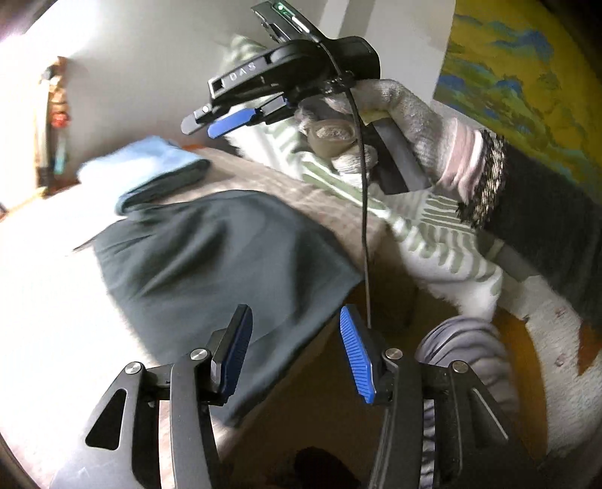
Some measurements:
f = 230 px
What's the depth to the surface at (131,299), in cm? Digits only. 16.8
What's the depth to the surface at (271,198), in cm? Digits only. 28.9
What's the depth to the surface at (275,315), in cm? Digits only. 19.5
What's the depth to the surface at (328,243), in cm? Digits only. 25.8
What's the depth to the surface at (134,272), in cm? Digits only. 18.4
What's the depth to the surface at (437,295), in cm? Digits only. 50.4
